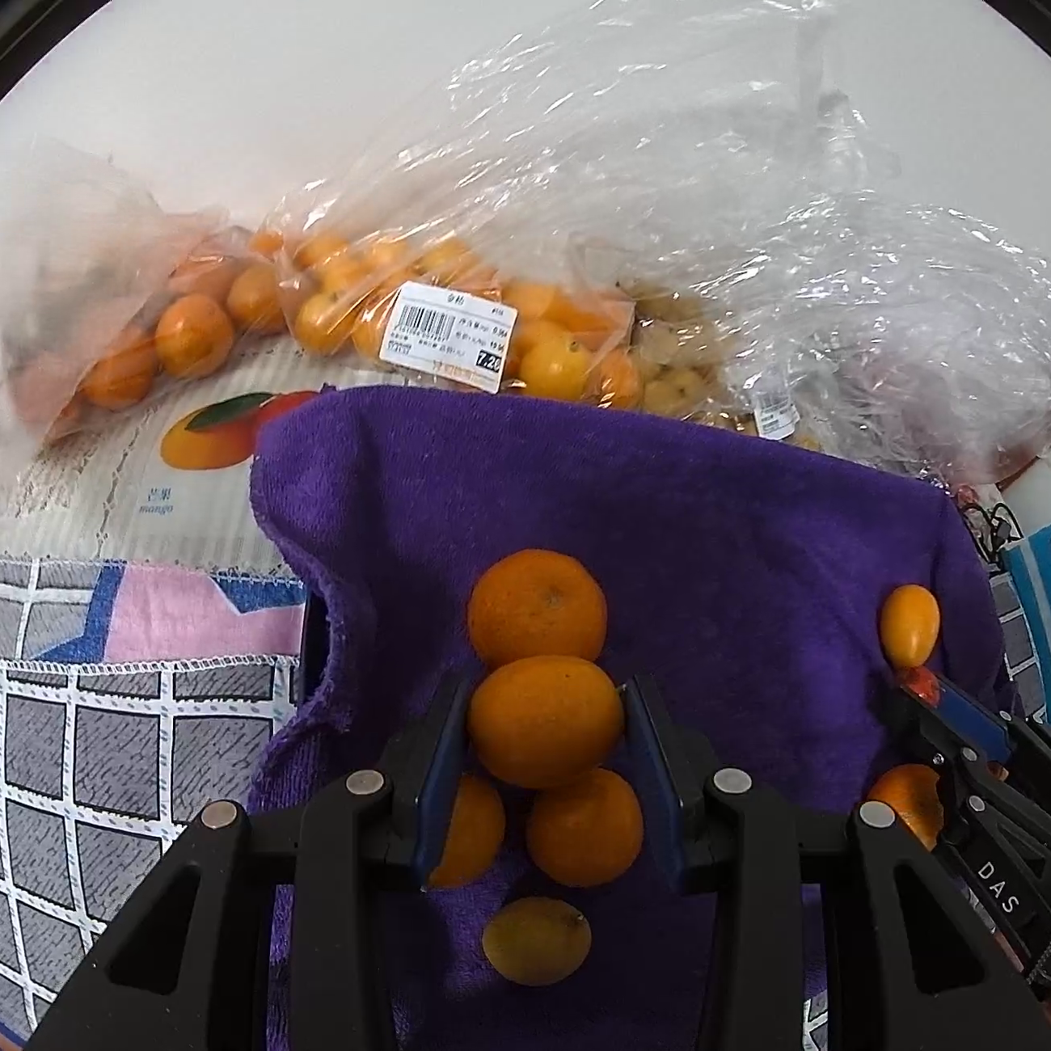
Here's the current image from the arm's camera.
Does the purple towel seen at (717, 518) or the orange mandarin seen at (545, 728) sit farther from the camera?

The purple towel.

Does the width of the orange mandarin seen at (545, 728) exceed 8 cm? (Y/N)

N.

